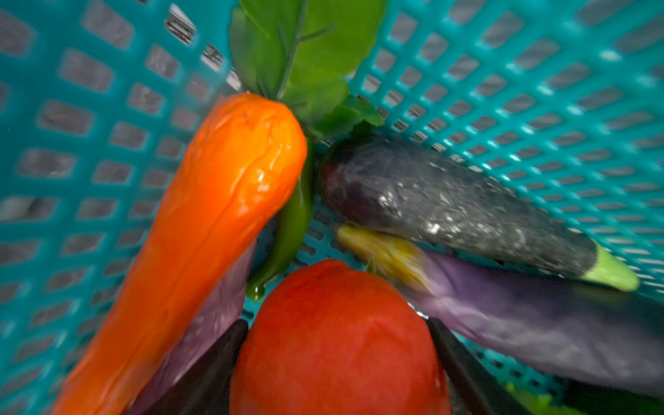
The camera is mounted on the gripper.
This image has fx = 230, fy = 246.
Which is closer: the spot at <534, 80>, the spot at <580, 253>?
=> spot at <534, 80>
Which is closer: the spot at <239, 302>, the spot at <63, 240>?
=> spot at <63, 240>
Which is closer: the spot at <540, 188>, the spot at <117, 319>?
=> spot at <117, 319>
Is the spot at <367, 36> in excess of 8.1 cm from the lens? Yes or no?
=> No
